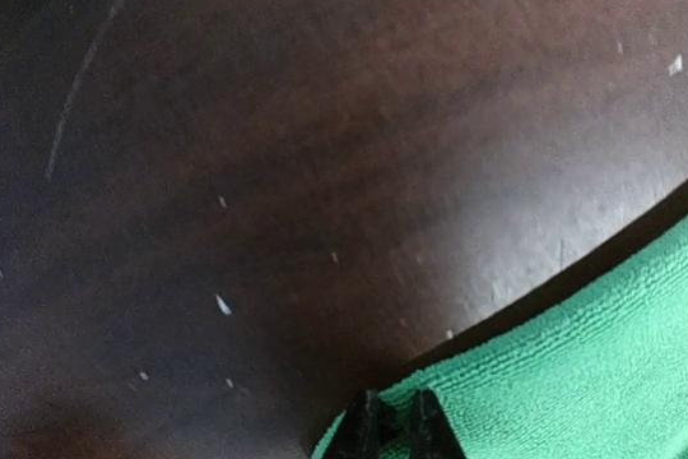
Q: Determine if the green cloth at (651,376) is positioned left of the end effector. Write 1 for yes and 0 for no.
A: 0
